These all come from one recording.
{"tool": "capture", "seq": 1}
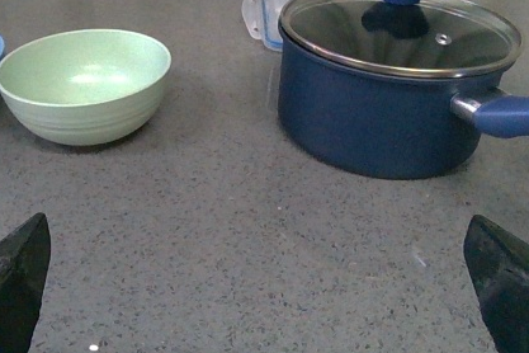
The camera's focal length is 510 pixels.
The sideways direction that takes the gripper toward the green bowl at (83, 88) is left.
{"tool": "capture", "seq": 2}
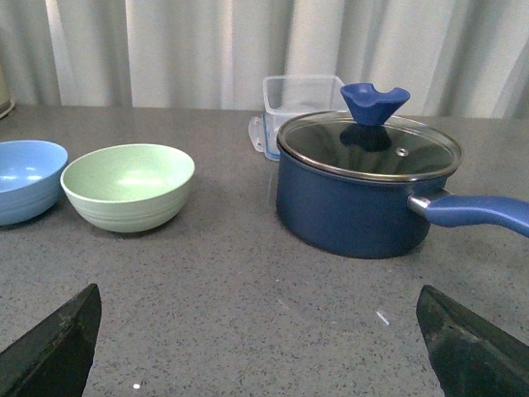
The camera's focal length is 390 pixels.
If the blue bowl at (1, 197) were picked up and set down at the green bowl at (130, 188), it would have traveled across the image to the right.
